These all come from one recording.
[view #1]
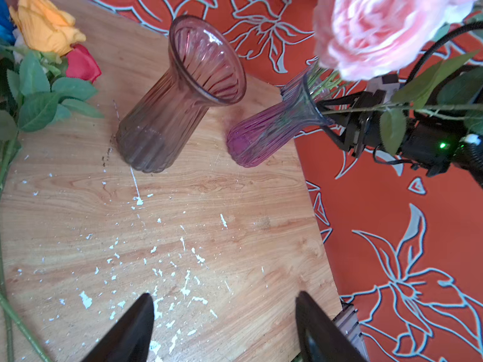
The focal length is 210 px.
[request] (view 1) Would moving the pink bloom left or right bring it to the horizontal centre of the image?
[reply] right
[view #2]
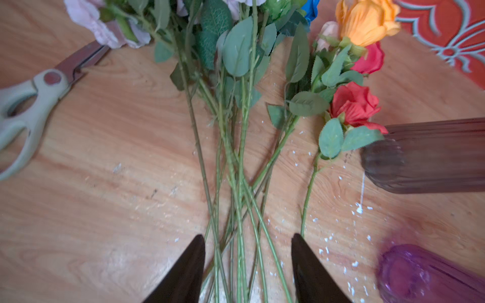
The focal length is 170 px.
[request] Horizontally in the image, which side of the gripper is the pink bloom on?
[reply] left
